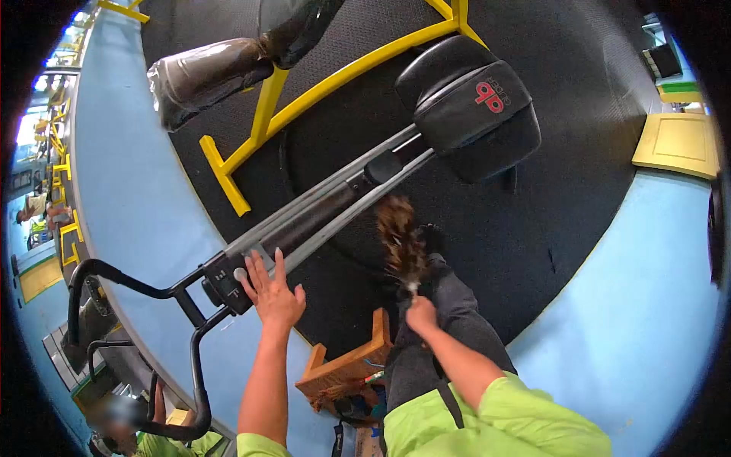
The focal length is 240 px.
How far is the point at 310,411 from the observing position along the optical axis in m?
0.800

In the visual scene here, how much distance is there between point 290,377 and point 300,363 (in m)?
0.097

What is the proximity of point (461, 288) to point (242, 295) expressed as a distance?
64.5 centimetres

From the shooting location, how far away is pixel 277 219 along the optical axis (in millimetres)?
561

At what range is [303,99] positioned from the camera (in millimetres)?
771

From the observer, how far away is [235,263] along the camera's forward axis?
1.418 feet

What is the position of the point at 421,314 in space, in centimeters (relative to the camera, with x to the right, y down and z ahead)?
(12.8, 19.7, 52.4)

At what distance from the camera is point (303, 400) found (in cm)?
80.8

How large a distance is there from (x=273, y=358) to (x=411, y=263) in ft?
1.412

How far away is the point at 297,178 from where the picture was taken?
203.5cm

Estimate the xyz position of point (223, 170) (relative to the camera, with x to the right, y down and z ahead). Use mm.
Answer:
(-633, -268, 871)

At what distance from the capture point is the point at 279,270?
0.429 meters

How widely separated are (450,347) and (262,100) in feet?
2.838

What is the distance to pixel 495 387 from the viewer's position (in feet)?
0.829

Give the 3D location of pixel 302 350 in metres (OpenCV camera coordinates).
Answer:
(-0.320, 0.587, 1.018)

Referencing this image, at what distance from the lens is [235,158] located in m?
0.867
